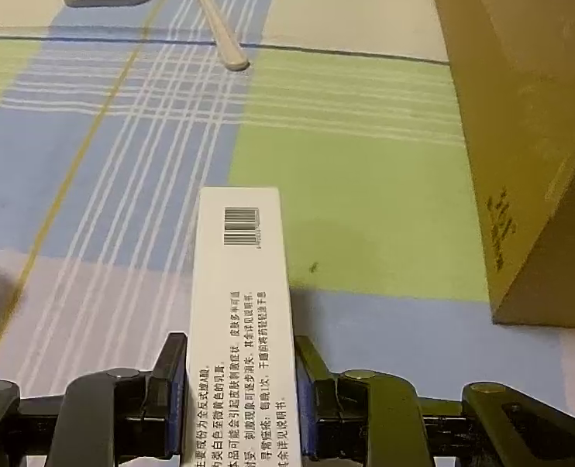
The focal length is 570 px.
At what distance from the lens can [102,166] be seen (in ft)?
0.880

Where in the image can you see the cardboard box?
[534, 77]

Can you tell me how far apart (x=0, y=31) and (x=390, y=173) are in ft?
0.912

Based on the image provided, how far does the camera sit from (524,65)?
0.200 meters

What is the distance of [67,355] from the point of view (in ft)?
0.667

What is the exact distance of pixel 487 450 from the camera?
0.077 meters

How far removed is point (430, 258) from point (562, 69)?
10.4 centimetres

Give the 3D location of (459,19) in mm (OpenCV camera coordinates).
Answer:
(100, -120, 305)

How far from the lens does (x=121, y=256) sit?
234 millimetres

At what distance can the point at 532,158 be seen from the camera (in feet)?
0.622

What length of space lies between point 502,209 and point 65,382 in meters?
0.179

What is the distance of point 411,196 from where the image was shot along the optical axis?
265 mm

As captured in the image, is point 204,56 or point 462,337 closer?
point 462,337

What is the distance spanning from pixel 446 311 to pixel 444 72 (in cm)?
16.8

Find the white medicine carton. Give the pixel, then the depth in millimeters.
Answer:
(240,295), 137 millimeters

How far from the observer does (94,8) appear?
364 mm

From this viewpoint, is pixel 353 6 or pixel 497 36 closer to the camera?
pixel 497 36

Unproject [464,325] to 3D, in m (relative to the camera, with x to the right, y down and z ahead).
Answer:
(0.071, 0.037, 0.222)

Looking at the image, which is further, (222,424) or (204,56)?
(204,56)
